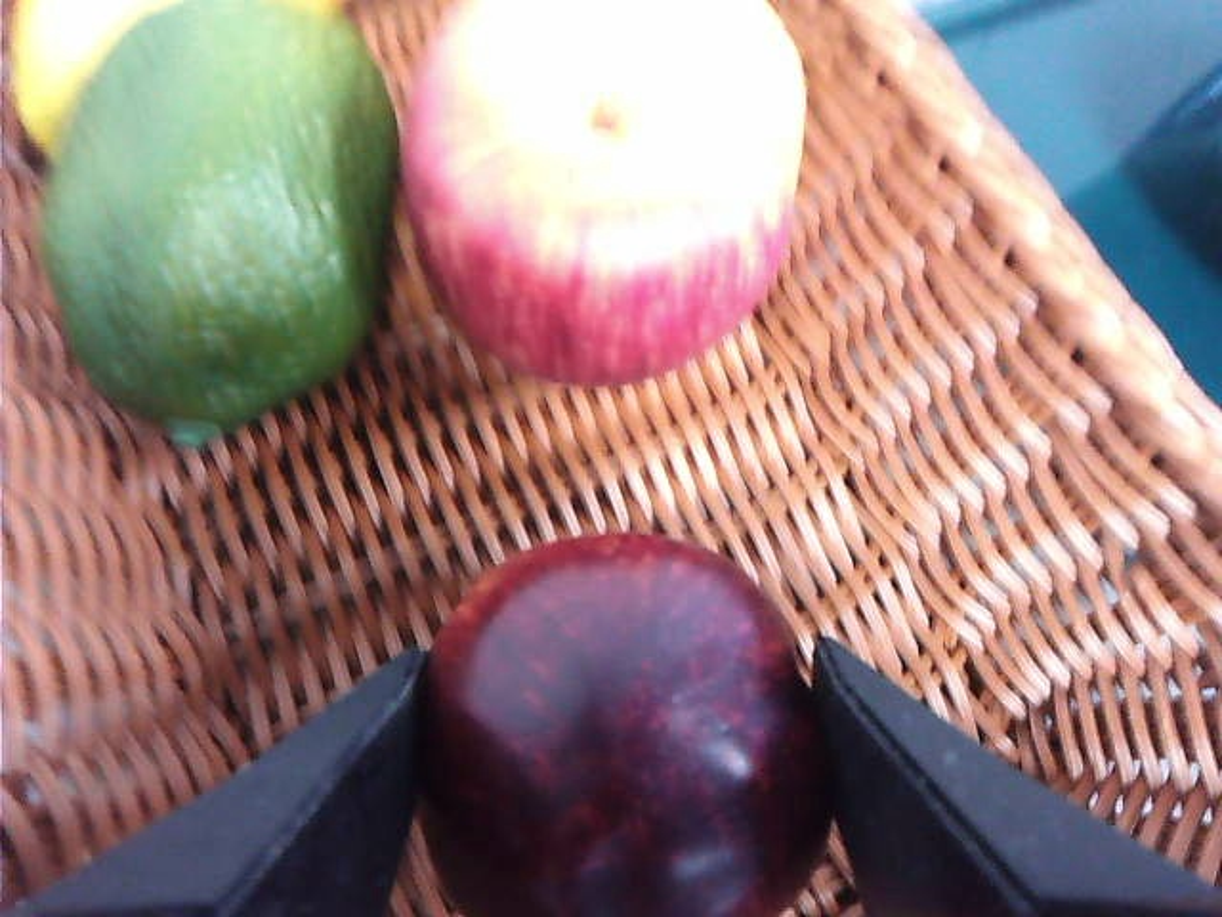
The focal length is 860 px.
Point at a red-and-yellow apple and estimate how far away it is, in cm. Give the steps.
Position in the image: (604, 148)
Edges: (407, 191), (793, 191)
Apparent size = 793 - 407 = 386 px
True size ≈ 6.1 cm
Distance = focal length · true size / apparent size = 860 · 6.1 / 386 = 13.6 cm
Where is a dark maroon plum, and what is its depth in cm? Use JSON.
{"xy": [625, 746], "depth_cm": 9.5}
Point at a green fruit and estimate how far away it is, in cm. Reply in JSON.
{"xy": [218, 211], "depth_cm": 13.8}
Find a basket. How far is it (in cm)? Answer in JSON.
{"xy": [948, 447], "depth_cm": 16.6}
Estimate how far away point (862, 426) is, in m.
0.180
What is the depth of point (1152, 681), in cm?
14.5
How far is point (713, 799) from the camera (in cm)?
9.5
